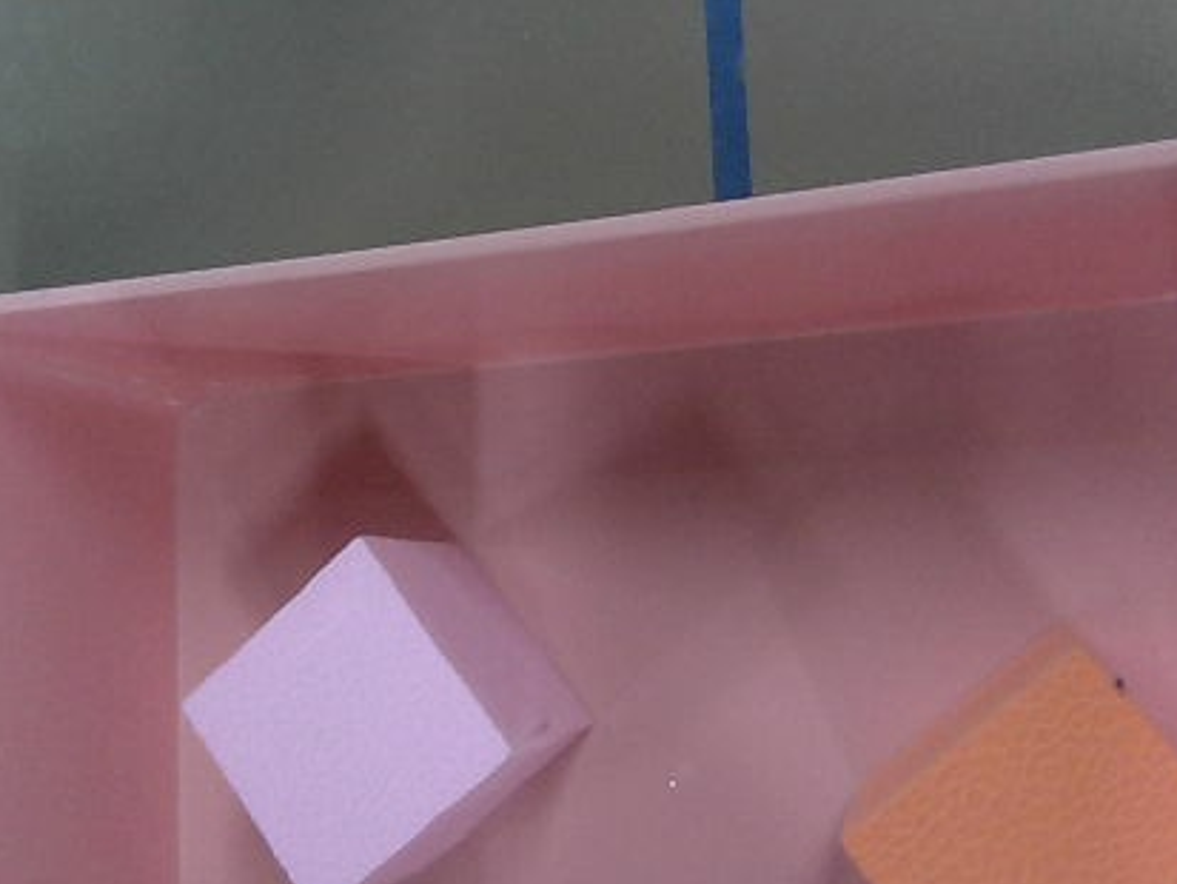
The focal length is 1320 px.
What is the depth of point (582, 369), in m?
0.363
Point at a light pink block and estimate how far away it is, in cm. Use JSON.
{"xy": [394, 702], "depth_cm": 30.2}
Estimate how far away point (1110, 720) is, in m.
0.258
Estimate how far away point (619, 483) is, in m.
0.355
